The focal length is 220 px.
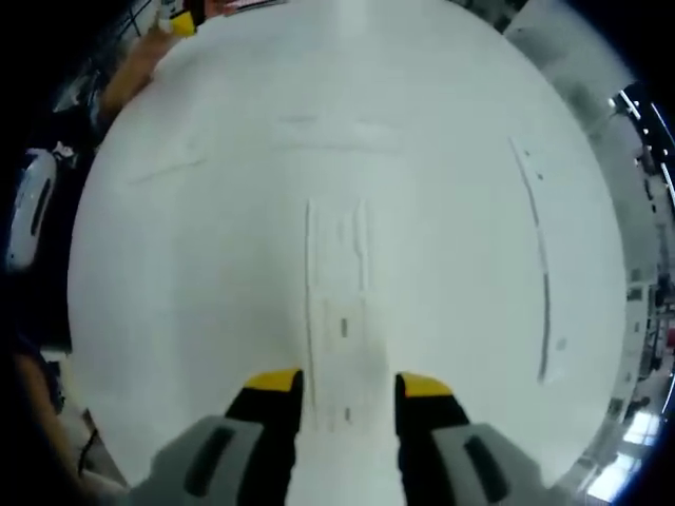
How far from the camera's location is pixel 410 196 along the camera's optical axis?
0.151 metres

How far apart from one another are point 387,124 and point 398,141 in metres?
0.020

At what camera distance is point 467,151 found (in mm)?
164

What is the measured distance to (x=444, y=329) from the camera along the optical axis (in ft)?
0.465

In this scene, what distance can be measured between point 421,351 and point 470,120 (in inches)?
9.25

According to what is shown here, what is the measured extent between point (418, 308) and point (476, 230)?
0.081 metres

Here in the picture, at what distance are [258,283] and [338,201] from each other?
75 millimetres

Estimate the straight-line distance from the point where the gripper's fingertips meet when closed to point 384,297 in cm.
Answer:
4.0

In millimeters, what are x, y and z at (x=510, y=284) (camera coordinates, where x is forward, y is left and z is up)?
(152, -143, -14)

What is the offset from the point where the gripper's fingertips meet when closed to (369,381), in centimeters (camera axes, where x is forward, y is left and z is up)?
(0.5, -0.5, -2.0)

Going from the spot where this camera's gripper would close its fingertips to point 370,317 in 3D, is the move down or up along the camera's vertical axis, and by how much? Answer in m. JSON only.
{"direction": "up", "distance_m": 0.023}

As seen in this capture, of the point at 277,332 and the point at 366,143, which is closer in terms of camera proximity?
the point at 277,332

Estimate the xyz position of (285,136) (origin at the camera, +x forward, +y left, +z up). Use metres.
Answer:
(0.149, 0.047, 0.103)

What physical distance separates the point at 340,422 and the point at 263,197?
0.165 meters

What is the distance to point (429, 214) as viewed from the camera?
0.495 feet

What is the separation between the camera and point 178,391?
11.6cm

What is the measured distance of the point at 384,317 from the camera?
0.455ft

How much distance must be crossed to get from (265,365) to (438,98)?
29.2 centimetres

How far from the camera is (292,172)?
0.145m

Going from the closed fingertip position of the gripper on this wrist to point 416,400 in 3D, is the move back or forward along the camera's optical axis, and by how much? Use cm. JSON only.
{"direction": "back", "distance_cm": 4.8}

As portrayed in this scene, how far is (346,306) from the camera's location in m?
0.137

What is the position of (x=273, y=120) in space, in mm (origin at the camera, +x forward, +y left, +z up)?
(150, 60, 124)

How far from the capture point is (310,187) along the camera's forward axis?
145 mm

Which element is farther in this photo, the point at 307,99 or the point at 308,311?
the point at 307,99
